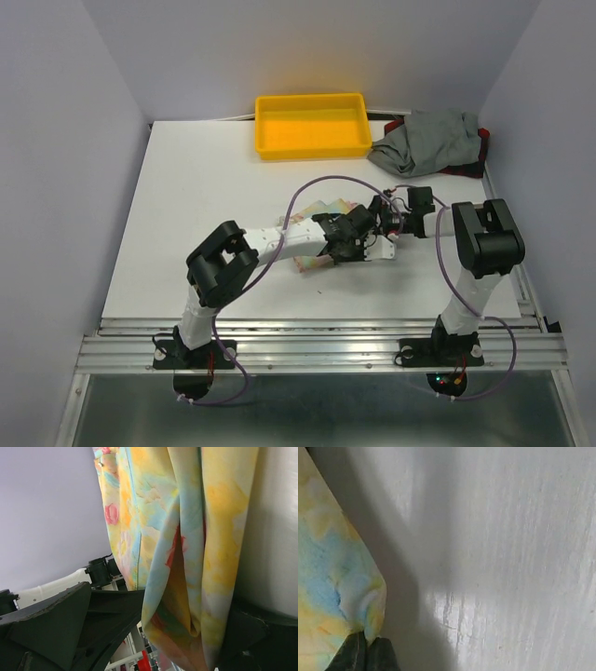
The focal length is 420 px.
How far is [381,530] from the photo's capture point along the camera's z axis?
161 mm

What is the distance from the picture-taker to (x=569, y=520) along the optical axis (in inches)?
5.98

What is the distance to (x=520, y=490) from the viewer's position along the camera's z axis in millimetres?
150

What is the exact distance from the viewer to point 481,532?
0.157 meters

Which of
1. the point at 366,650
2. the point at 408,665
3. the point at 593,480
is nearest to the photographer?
the point at 366,650

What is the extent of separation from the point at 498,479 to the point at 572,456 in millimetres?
24

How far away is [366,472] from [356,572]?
0.037m

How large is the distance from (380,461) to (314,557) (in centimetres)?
4.2

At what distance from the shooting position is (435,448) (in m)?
0.149

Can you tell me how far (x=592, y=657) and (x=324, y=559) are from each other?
0.110 metres

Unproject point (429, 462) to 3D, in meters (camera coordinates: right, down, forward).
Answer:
(-0.006, -0.034, 0.150)

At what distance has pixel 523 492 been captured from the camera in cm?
15.0

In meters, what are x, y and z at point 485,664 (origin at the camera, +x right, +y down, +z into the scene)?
(0.016, 0.044, 0.176)

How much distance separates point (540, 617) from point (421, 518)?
5.9 centimetres

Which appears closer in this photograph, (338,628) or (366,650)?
(366,650)

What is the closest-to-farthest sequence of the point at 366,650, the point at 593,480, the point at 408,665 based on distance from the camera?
the point at 366,650
the point at 593,480
the point at 408,665

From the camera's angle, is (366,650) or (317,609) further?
(317,609)

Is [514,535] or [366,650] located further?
[514,535]

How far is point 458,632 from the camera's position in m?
0.172

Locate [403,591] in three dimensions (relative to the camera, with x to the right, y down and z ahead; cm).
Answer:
(-1.8, 1.3, 16.9)

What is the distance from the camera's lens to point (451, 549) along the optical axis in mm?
160

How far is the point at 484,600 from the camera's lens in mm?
166

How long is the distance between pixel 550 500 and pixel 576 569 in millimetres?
27
